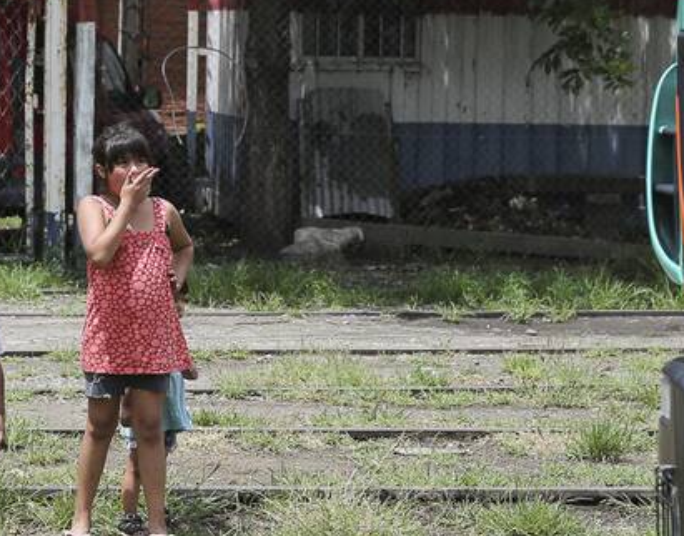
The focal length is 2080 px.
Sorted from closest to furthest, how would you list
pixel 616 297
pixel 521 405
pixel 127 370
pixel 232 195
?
pixel 127 370, pixel 521 405, pixel 616 297, pixel 232 195

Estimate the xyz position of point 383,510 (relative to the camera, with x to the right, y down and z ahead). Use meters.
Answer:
(0.17, 0.99, 8.47)

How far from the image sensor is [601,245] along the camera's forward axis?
1884cm

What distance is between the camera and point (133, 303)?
783cm

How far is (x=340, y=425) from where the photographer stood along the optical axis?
10.6 m

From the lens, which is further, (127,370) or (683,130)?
(127,370)

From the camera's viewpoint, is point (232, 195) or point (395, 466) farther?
point (232, 195)

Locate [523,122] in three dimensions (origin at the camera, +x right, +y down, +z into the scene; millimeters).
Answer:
(1874, -1503, 21569)

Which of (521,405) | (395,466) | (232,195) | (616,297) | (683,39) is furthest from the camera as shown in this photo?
(232,195)

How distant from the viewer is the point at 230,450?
1001 centimetres

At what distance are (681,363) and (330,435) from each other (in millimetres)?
5318

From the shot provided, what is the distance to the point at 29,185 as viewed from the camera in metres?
17.1

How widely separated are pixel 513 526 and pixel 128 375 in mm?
1663

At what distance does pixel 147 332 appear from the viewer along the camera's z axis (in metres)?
7.82

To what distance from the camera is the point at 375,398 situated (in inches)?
447

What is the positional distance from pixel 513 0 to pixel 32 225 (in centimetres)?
637

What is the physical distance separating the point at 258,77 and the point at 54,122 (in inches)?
120

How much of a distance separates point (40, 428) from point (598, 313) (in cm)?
602

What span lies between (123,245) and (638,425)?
11.9ft

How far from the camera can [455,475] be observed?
923 cm

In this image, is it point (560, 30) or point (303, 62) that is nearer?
point (560, 30)

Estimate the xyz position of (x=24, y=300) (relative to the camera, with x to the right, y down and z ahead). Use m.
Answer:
(-2.37, 0.24, 15.48)

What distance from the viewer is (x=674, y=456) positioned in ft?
16.0
